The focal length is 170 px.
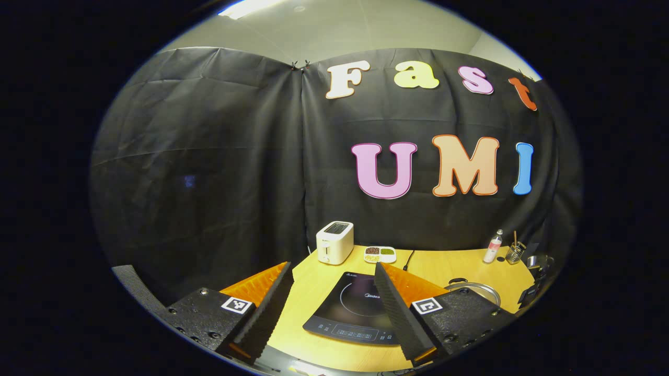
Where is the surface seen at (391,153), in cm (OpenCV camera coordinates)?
(25.2, -20.3, 71.7)

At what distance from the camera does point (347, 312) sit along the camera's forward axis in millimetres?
347

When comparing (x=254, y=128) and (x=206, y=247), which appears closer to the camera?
(x=206, y=247)

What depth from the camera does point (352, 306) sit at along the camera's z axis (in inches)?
14.67

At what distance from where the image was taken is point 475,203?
571mm

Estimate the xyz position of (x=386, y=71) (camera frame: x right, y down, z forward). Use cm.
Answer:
(27.9, -75.8, 66.6)

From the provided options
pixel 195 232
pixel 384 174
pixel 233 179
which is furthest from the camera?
pixel 384 174

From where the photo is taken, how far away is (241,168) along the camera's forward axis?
1.940 feet

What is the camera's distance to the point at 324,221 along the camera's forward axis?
34.90 inches

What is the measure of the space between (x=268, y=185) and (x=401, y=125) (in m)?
0.70

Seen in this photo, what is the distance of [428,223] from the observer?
673 mm

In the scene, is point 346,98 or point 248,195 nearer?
point 248,195

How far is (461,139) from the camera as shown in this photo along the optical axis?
57.2cm

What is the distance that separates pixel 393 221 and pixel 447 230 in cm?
27.5

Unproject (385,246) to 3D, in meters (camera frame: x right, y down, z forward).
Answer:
(0.247, 0.305, 0.763)

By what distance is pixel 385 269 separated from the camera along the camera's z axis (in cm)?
12.2

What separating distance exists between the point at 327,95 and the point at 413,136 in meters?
0.54

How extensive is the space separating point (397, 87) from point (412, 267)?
3.182 feet

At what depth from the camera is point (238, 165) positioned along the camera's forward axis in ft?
1.89

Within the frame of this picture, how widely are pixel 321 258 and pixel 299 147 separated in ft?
2.17

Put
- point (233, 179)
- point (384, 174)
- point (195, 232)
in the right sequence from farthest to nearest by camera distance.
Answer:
point (384, 174) → point (233, 179) → point (195, 232)

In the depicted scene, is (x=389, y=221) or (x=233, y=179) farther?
(x=389, y=221)

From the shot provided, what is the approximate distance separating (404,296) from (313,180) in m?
0.83
